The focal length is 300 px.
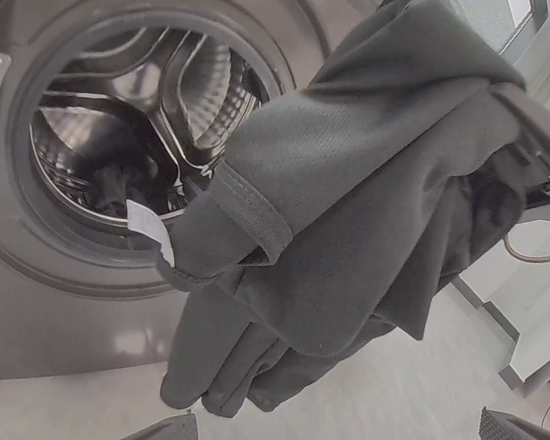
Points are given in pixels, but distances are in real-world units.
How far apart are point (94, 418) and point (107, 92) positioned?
573 millimetres

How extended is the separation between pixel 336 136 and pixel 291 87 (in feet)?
0.84

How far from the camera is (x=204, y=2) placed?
0.845 ft

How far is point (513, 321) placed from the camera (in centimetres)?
194.8

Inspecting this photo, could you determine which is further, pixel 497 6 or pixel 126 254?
pixel 497 6

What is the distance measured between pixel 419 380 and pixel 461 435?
0.27m

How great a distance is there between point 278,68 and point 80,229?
0.31 m

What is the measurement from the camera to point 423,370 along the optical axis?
1.03 metres

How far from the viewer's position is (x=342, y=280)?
0.15 meters

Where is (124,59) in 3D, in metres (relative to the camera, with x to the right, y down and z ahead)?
(-0.261, -0.276, 0.480)

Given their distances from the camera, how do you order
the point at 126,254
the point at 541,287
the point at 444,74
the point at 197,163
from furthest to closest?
the point at 541,287
the point at 197,163
the point at 126,254
the point at 444,74

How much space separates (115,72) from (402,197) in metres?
0.55

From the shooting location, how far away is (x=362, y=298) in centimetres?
14.3

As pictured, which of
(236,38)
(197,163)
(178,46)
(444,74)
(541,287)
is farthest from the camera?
(541,287)

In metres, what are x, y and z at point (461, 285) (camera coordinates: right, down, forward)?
(1.504, 0.505, 2.119)

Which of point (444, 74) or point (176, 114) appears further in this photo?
point (176, 114)

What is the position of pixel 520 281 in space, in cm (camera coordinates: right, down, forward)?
(201.4, 46.0, 194.7)

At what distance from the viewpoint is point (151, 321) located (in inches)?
19.61

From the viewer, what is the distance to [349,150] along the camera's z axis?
12.9cm

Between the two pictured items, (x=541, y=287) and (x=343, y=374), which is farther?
(x=541, y=287)

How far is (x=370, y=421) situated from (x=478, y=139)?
0.85m

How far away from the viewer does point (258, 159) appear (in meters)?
0.14

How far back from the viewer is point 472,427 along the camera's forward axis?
33.03 inches
